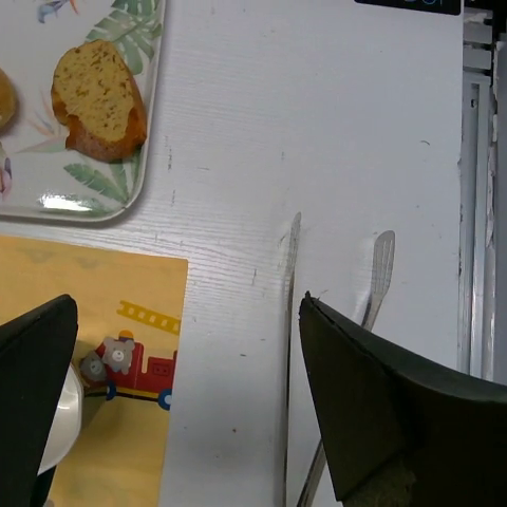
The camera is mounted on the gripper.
Prompt: Could you tell me the width of the bread slice seen at (97,102)?
A) 7.8 cm
B) 3.9 cm
Response: A

Prompt: Along the viewing direction, how far away is the bread slice seen at (97,102)?
A) 35.8 cm
B) 16.4 cm
Response: A

Prompt: Report the longest visible dimension of the bread slice seen at (97,102).
A) 21.0 cm
B) 10.9 cm
Response: B

